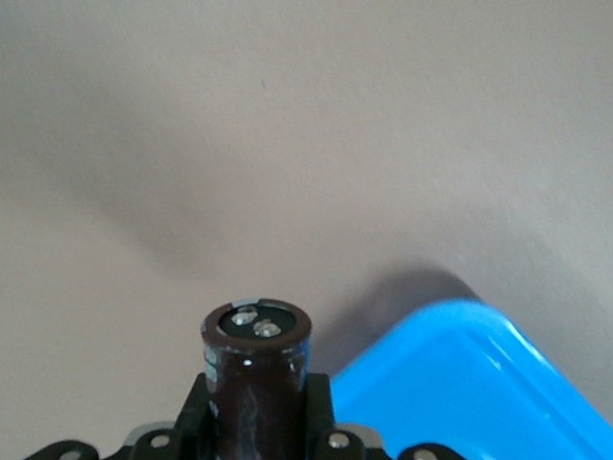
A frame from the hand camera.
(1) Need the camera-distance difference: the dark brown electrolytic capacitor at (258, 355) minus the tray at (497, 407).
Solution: Around -164 millimeters.
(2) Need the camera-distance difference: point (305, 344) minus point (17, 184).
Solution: Around -129 millimeters.
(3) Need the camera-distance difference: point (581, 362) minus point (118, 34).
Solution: Around 43 millimeters.
